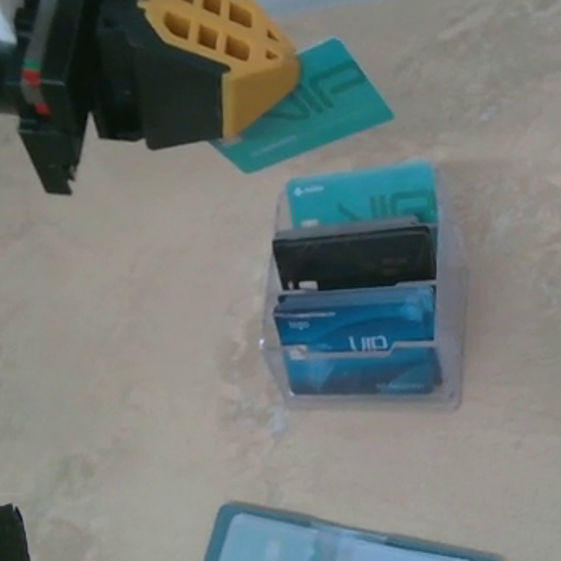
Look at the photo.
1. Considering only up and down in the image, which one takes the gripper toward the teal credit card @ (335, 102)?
up
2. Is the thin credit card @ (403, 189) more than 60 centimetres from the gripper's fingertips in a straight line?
no
